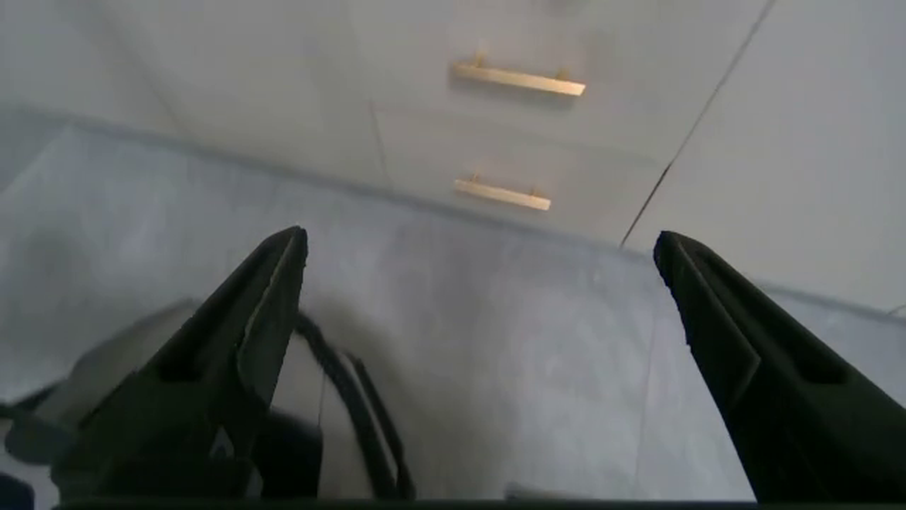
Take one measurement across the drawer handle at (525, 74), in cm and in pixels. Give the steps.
True size: about 14.2 cm
Edges: (455, 63), (585, 85)
Size in pixels = sqrt((585 - 455)^2 + (85 - 63)^2) = 132 px
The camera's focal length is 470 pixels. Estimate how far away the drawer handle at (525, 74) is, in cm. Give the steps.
Distance = focal length * true size / size in pixels = 470 * 14.2 / 132 = 50.6 cm
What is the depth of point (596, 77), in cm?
47.6
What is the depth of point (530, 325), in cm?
80.1
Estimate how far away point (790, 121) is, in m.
0.457
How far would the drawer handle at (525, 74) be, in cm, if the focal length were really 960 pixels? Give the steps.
Distance = focal length * true size / size in pixels = 960 * 14.2 / 132 = 103.3 cm
